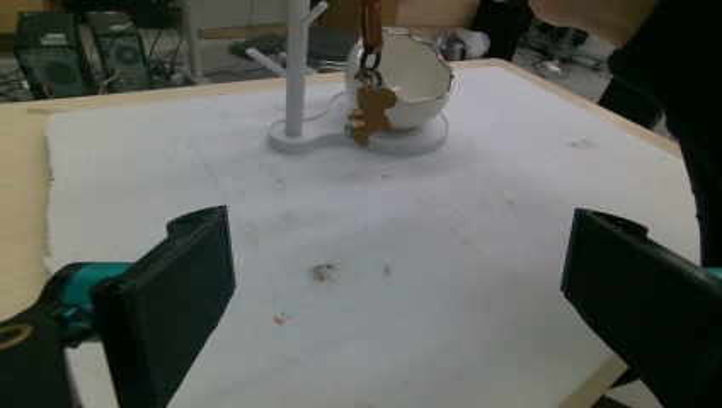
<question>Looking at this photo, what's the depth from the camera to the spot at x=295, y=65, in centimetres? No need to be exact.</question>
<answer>The spot at x=295, y=65 sits about 38 centimetres away.</answer>
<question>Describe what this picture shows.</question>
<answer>Two dark gripper jaws face a table with a white cover, where a brown charm hangs in front of a cream bowl beside a white branched stand, with computers and cables in the background.</answer>
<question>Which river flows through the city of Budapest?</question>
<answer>The Danube</answer>
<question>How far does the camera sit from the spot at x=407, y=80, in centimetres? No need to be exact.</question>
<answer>Roughly 51 centimetres.</answer>
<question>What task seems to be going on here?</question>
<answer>A keychain with a brown charm seems to be being hung on, or taken off, a small white stand.</answer>
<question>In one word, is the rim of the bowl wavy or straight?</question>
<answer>Wavy</answer>
